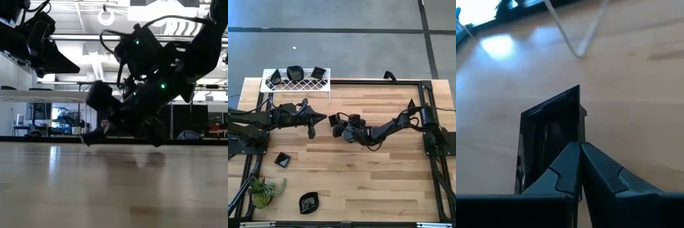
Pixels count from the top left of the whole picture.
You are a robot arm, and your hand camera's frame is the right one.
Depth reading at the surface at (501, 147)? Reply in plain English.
Roughly 7.8 inches.
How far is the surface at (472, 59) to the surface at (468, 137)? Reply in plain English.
Around 8.1 inches.
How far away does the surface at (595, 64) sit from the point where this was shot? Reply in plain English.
That's 8.1 inches.
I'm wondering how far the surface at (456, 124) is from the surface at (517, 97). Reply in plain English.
It comes to 3.9 inches.
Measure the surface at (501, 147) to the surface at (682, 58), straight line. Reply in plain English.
Around 6.9 inches.
